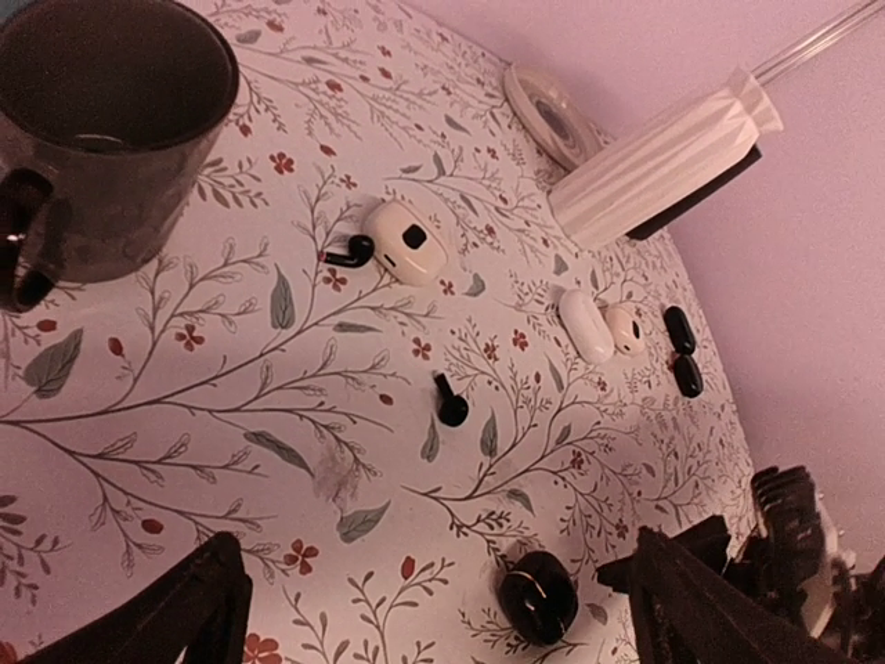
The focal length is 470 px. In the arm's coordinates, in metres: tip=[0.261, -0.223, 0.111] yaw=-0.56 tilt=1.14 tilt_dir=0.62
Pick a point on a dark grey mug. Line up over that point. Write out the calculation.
Dark grey mug: at (118, 89)
Where the gripper would land: (269, 564)
Gap right in the picture ≈ -0.124 m
Gap up in the picture ≈ 0.155 m
Picture right, in the arm's axes = (cos(yaw), sin(yaw)) = (cos(-0.56), sin(-0.56)) = (0.847, -0.531)
Picture up, in the arm's axes = (-sin(yaw), cos(yaw)) = (0.531, 0.847)
Move = gap right × picture right + gap up × picture up = -0.124 × (0.847, -0.531) + 0.155 × (0.531, 0.847) = (-0.023, 0.197) m
New position = tip + move = (0.261, -0.223) + (-0.023, 0.197) = (0.238, -0.026) m
Length of the move = √((-0.023)² + 0.197²) = 0.198 m
Lined up already (within 0.02 m)? 0.198 ≥ 0.02, so no
